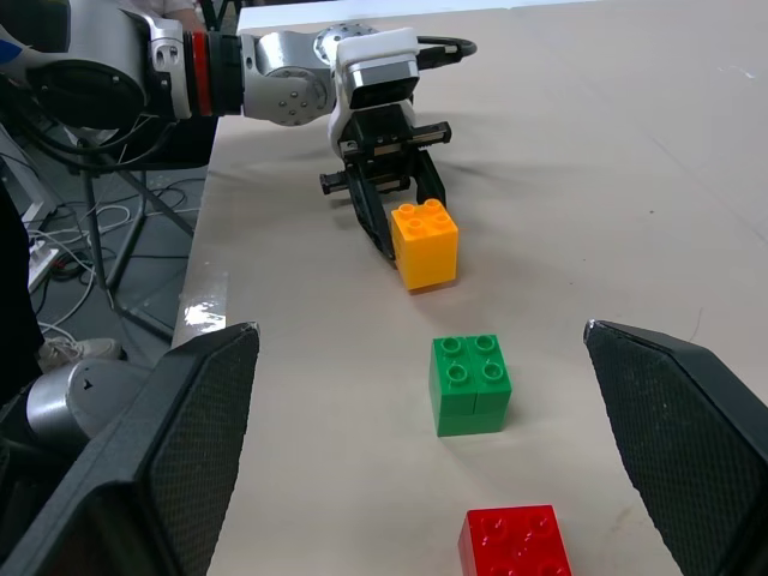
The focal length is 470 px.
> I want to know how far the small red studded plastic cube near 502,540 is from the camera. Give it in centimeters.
16.7 cm.
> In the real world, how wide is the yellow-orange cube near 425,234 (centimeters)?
3.8 cm.
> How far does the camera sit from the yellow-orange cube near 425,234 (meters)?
0.273 m.
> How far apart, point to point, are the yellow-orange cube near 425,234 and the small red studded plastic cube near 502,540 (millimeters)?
161 mm.
